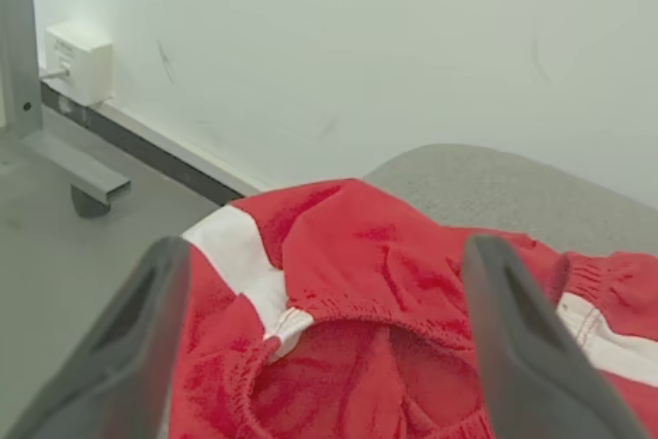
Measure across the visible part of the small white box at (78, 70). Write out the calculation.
True size ≈ 11.2 cm
Endpoints: (78, 23), (78, 102)
Size in pixels = 102 - 23 = 79 px
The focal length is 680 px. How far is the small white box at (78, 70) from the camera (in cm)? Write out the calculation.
Depth = focal length · true size / size in pixels = 680 · 11.2 / 79 = 96.4 cm
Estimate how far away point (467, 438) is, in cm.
26.4
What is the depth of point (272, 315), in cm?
29.7
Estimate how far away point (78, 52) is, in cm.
96.2
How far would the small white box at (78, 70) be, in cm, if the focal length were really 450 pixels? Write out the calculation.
Depth = focal length · true size / size in pixels = 450 · 11.2 / 79 = 63.8 cm
